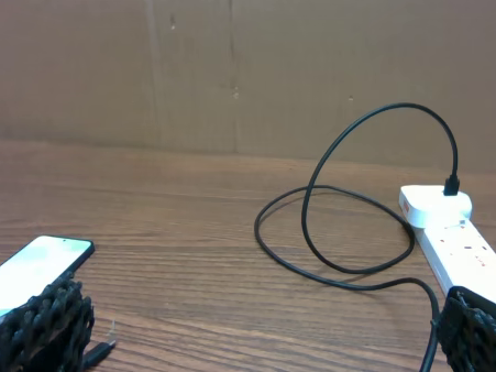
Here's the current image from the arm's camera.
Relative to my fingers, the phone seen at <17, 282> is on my left.
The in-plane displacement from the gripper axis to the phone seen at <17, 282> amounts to 25.0 centimetres left and 17.1 centimetres down.
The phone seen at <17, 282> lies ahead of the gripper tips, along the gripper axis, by 19.7 centimetres.
